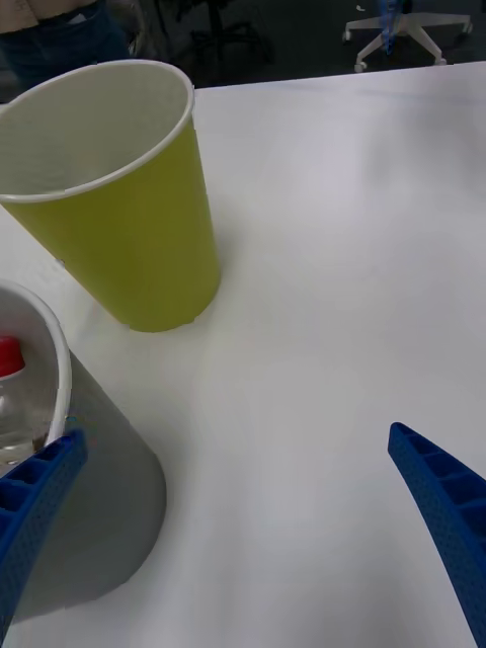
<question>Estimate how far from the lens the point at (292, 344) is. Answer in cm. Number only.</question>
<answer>45.0</answer>
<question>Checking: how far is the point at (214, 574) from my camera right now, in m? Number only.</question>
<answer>0.341</answer>
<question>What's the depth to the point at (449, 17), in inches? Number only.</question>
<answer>86.8</answer>
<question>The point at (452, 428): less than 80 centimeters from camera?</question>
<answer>Yes</answer>
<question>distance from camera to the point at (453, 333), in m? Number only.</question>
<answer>0.424</answer>
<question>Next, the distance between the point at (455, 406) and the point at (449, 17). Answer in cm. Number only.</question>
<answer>273.3</answer>
